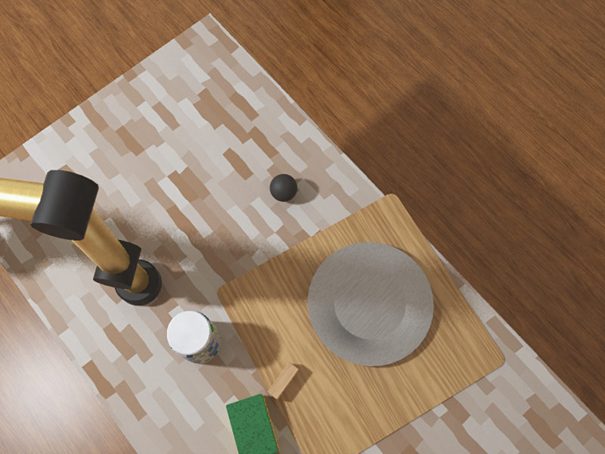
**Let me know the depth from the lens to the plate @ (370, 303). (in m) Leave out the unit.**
1.23

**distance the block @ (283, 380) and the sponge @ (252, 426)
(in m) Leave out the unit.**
0.10

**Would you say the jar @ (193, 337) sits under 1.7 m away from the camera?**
Yes.

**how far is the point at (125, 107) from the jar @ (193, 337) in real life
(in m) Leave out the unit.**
0.57

